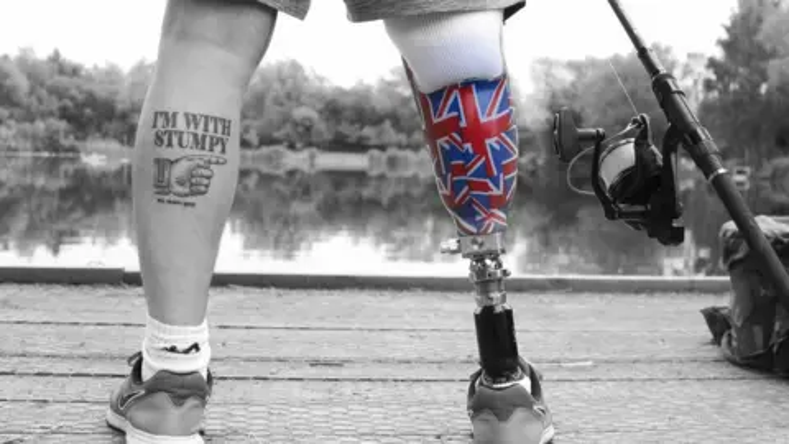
Q1. Give me the width of the fishing reel, please. Roughly is fine.
A1. Close to 11 cm.

Q2. At what distance from the camera does the fishing reel appear? Roughly is fine.
A2. 144 cm from the camera.

Q3. how big is the fishing reel lengthwise
Roughly is fine.
A3. It measures roughly 18 cm.

